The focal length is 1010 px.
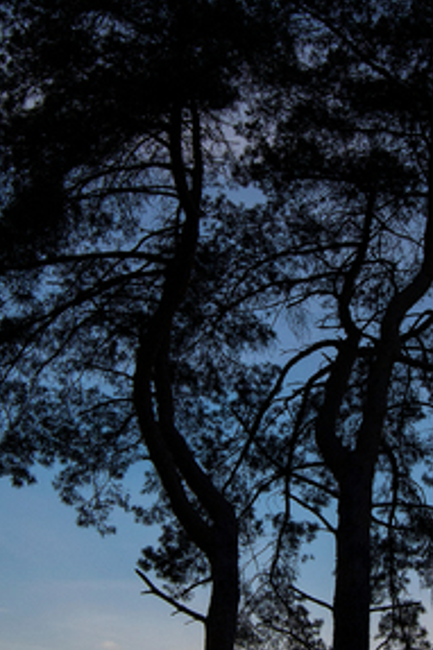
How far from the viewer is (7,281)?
11.7 metres

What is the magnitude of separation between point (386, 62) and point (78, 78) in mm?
3777

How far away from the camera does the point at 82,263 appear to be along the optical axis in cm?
1190

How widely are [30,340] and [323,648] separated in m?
5.25

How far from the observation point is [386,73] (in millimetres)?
12427

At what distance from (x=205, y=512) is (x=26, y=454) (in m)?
2.22

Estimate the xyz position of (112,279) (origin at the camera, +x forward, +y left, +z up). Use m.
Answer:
(11.80, 1.18, 0.51)

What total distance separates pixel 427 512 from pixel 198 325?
12.8ft

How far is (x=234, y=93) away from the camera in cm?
1142

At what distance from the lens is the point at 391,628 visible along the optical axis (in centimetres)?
1276

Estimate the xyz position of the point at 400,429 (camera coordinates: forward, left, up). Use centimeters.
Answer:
(1333, -246, -139)

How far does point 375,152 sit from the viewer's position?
1242cm

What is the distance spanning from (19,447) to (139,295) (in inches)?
89.2

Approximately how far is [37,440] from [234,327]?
278cm

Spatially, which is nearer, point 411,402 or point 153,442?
point 153,442

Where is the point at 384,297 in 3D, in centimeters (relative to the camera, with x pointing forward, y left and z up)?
(1335, -223, 37)

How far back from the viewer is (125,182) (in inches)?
471

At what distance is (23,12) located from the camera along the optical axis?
11313 millimetres

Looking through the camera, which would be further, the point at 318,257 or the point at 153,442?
the point at 318,257

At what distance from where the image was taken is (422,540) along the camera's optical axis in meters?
12.9

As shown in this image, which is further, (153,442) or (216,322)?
(216,322)
